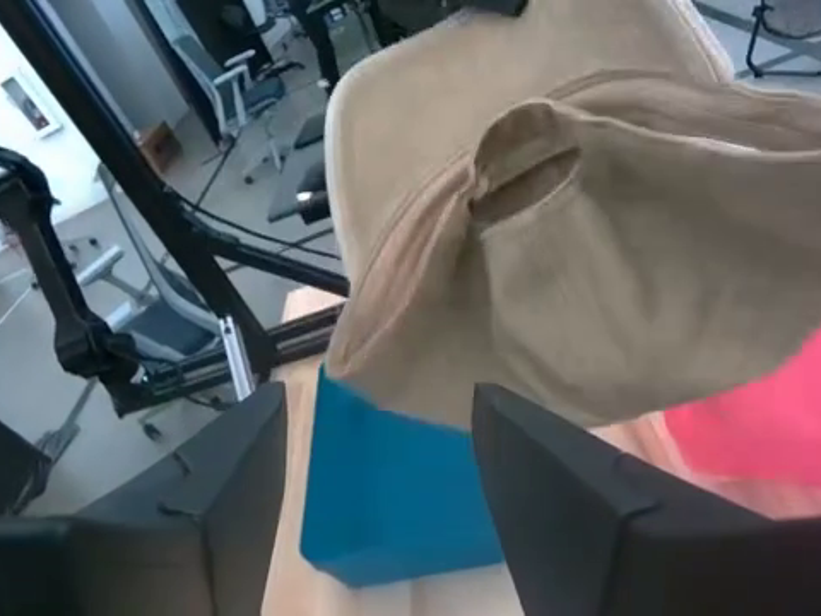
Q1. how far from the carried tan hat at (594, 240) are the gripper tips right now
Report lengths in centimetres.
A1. 13.7cm.

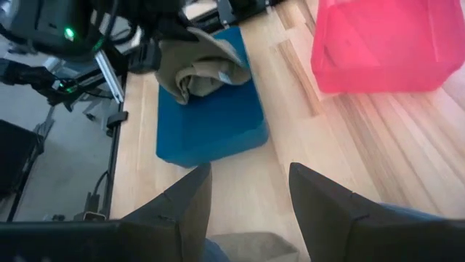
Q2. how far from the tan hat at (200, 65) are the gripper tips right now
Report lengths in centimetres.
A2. 37.0cm.

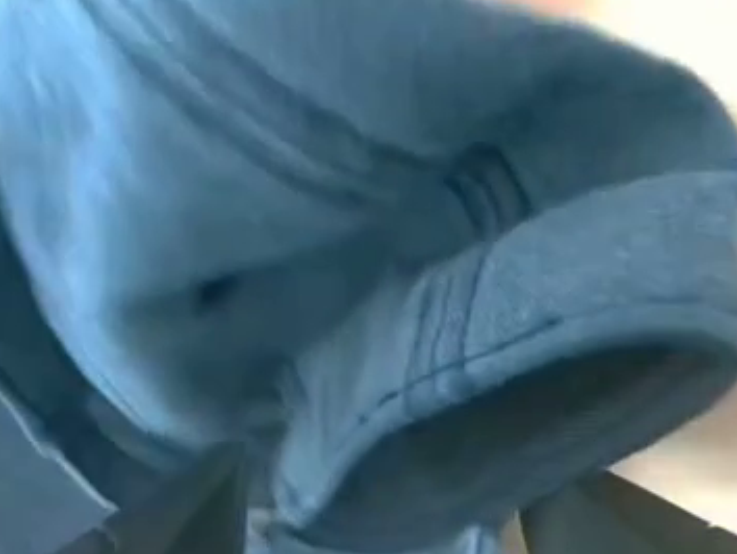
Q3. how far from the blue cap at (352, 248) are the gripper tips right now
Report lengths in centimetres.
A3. 3.6cm.

